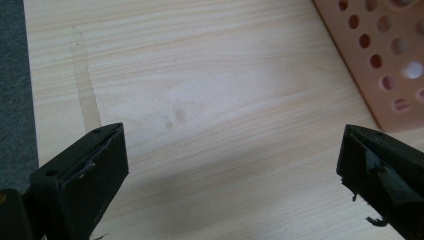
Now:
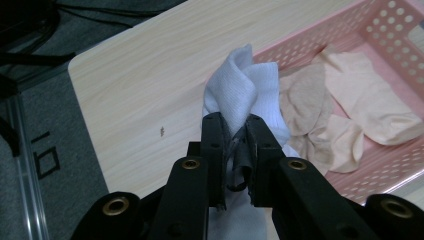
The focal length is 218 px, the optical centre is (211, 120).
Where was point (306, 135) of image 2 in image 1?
out of view
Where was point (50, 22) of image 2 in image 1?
out of view
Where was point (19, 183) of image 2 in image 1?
out of view
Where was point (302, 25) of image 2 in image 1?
out of view
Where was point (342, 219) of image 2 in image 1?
on the gripper
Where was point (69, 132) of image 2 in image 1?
[20, 49]
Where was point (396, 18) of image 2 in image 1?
out of view
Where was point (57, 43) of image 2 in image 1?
out of view
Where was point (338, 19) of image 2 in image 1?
out of view
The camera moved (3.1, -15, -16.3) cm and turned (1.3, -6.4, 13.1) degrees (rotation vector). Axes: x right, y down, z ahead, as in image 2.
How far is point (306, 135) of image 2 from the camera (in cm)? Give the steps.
In image 1: out of view, so can't triangulate
Depth by eye ≈ 30.4 cm
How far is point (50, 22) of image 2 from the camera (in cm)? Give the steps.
In image 1: out of view, so can't triangulate
Depth by eye ≈ 125.7 cm
